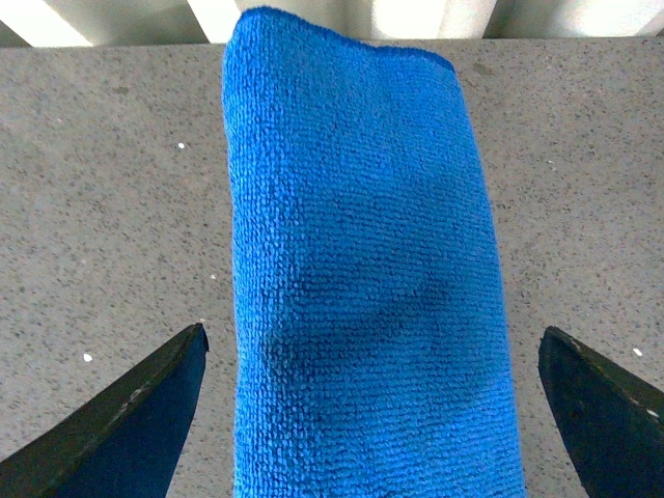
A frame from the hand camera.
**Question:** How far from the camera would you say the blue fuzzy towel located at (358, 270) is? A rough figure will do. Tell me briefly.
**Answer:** 13 cm, roughly.

